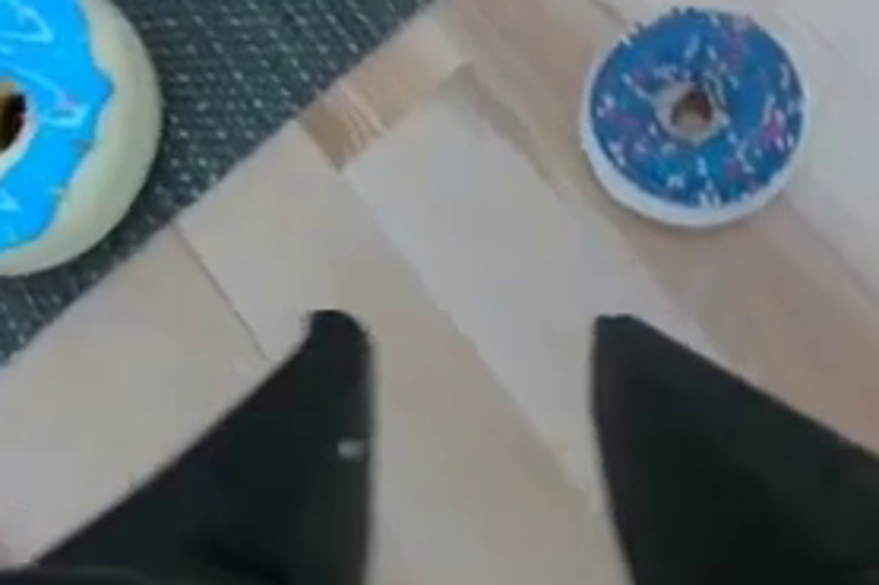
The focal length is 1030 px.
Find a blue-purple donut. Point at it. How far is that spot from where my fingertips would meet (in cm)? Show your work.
Where the fingertips would meet: at (484, 356), depth: about 10.9 cm
Blue-purple donut: at (694, 90), depth: about 22.9 cm
Forward = object depth - fingertip depth = 22.9 - 10.9 = 12.0 cm
Right of the fingertips: about 5.8 cm
Down from the fingertips: about -3.9 cm
Distance = sqrt(forward^2 + right^2 + down^2) = sqrt(12.0^2 + 5.8^2 + (-3.9)^2) = 13.9 cm
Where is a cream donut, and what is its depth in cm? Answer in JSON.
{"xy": [14, 90], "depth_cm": 27.9}
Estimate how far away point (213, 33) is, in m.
0.284
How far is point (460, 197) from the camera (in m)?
0.256
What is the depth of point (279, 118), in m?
0.274
